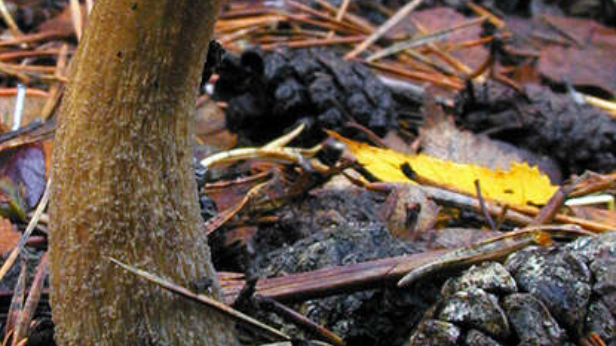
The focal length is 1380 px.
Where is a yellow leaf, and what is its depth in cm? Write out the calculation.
Location: (456, 175)
Endpoints: (336, 137), (554, 192)
Size in pixels = sqrt((554 - 336)^2 + (192 - 137)^2) = 225 px
Actual size ≈ 4.9 cm
Depth = focal length * actual size / size in pixels = 1380 * 4.9 / 225 = 30.1 cm
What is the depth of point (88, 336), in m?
0.23
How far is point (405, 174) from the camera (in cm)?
29.9
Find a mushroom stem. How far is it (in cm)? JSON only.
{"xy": [146, 131], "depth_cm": 22.7}
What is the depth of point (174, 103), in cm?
22.8
